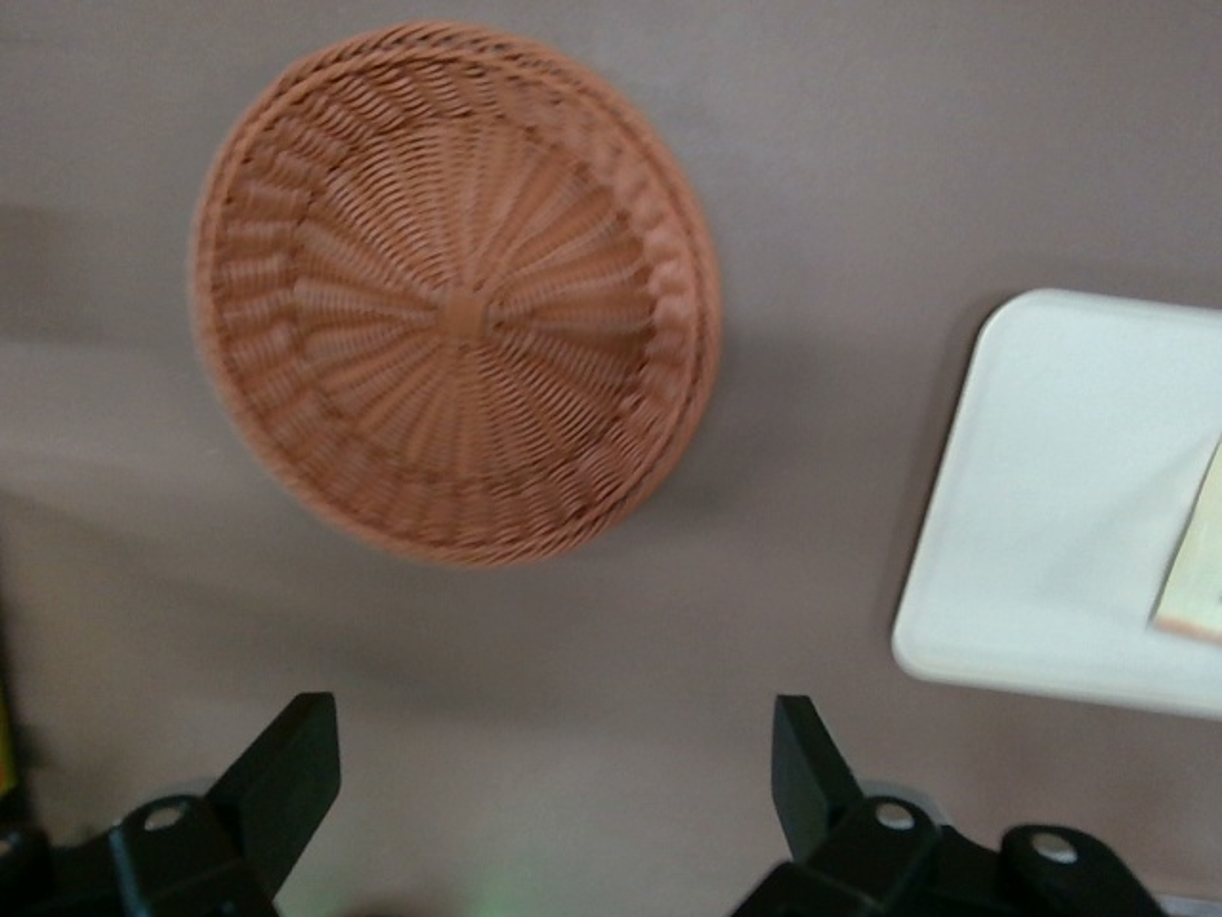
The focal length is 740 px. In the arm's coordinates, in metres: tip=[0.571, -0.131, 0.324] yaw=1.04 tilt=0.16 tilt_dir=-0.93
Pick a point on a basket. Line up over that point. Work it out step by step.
Basket: pixel (461, 300)
Where the gripper would land: (623, 401)
Offset right in the image ≈ -0.098 m
Offset up in the image ≈ 0.060 m
Image right, in the arm's axes = (cos(yaw), sin(yaw)) = (cos(1.04), sin(1.04)) = (0.506, 0.862)
Image up, in the arm's axes = (-sin(yaw), cos(yaw)) = (-0.862, 0.506)
Move = offset right × image right + offset up × image up = -0.098 × (0.506, 0.862) + 0.060 × (-0.862, 0.506) = (-0.101, -0.054) m
New position = tip + move = (0.571, -0.131) + (-0.101, -0.054) = (0.470, -0.185) m
Distance to move = √((-0.101)² + (-0.054)²) = 0.115 m
Already lined up (within 0.02 m)? 0.115 ≥ 0.02, so no
